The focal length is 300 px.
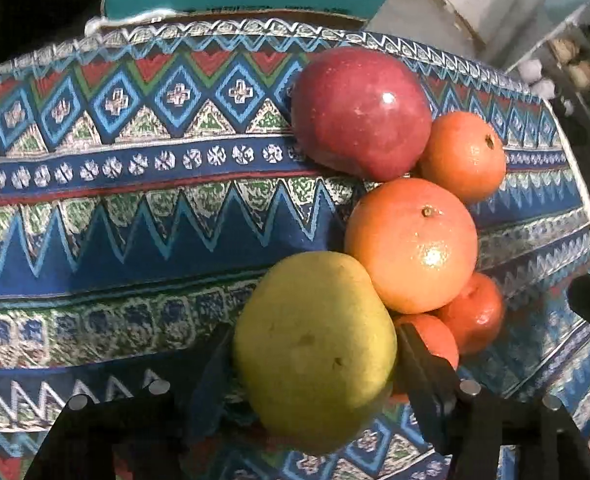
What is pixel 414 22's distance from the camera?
0.938 m

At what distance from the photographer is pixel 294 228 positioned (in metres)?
0.156

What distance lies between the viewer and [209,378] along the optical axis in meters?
0.084

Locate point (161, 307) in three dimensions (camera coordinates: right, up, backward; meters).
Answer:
(-0.060, -0.030, -0.123)

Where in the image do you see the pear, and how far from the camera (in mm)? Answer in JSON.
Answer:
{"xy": [315, 349], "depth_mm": 85}

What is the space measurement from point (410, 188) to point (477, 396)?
0.296 ft

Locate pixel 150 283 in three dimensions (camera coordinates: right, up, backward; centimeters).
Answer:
(-6.6, -1.9, -12.4)

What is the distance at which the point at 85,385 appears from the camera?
9.7 centimetres

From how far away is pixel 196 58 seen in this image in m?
0.148

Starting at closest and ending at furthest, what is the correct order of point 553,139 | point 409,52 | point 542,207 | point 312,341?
point 312,341, point 409,52, point 542,207, point 553,139

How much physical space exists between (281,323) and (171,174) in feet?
0.315

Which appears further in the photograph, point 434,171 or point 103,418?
point 434,171

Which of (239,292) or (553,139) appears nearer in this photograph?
(239,292)

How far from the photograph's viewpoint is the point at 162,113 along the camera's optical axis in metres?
0.143

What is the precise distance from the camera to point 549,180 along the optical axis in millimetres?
239

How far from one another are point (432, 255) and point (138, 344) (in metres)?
0.132

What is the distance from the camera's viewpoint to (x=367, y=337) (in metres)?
0.089

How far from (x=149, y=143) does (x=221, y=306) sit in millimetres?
91
